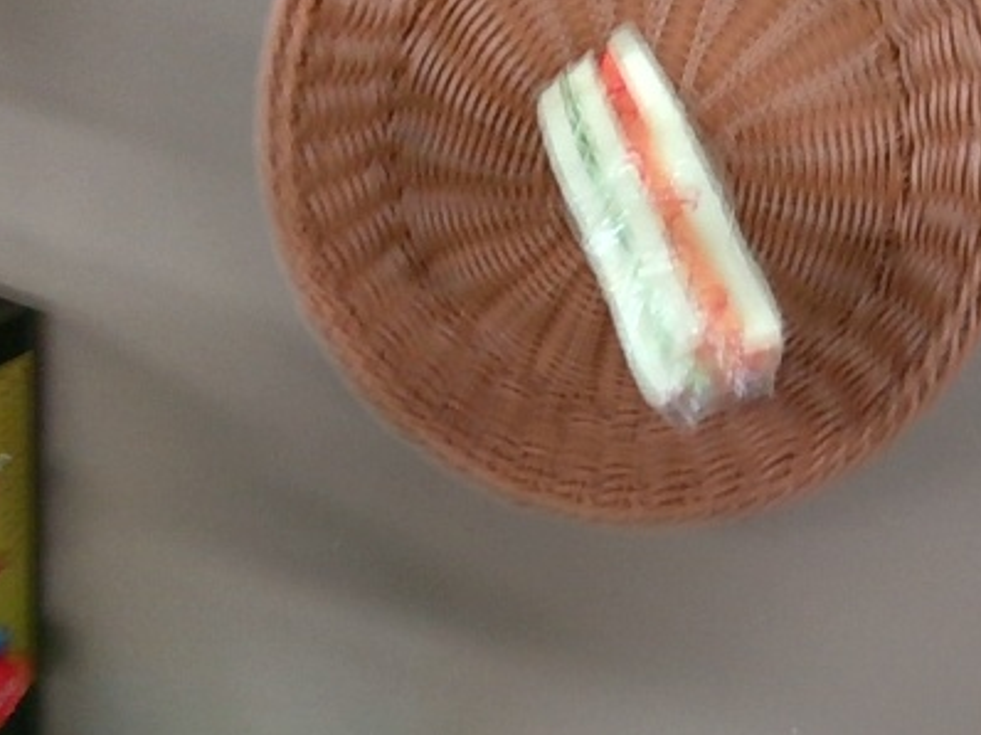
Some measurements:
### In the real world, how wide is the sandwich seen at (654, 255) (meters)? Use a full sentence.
The real width of the sandwich seen at (654, 255) is roughly 0.052 m.

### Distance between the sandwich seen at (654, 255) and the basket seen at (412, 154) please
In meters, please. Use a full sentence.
The Euclidean distance from the sandwich seen at (654, 255) to the basket seen at (412, 154) measures 0.145 m.

